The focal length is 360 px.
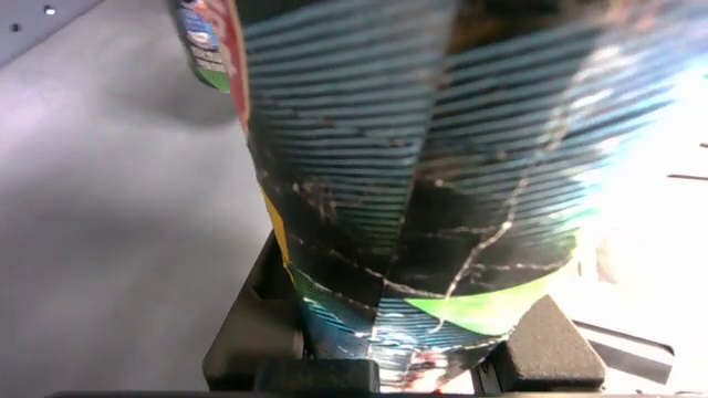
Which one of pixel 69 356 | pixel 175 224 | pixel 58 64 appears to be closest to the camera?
pixel 69 356

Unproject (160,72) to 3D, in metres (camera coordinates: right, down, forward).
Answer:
(-0.135, -0.092, 0.252)

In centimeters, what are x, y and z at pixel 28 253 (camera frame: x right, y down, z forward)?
(-15.9, 2.4, 17.5)

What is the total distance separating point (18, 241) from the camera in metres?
0.178

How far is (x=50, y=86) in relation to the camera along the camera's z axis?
0.758 ft

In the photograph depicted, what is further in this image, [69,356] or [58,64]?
[58,64]

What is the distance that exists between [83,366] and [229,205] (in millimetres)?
99

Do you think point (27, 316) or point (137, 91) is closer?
point (27, 316)

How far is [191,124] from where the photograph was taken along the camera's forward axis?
23.3 cm

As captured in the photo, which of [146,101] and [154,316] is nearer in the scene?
[154,316]

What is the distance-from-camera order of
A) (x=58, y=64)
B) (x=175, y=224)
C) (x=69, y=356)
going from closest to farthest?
1. (x=69, y=356)
2. (x=175, y=224)
3. (x=58, y=64)

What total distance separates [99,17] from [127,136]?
0.421ft

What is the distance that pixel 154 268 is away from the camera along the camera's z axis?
0.595ft

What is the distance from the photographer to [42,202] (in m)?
0.189

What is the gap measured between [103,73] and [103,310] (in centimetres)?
16.6

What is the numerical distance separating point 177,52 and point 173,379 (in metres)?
0.224

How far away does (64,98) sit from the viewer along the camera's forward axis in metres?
0.227

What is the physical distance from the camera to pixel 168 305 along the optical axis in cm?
17.3

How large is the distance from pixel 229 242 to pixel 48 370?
0.300 feet

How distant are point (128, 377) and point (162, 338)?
19 mm

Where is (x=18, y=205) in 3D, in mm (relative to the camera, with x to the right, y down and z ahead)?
(-175, 1, 187)

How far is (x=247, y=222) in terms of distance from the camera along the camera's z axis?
20.4cm

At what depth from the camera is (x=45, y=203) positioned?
0.189 meters
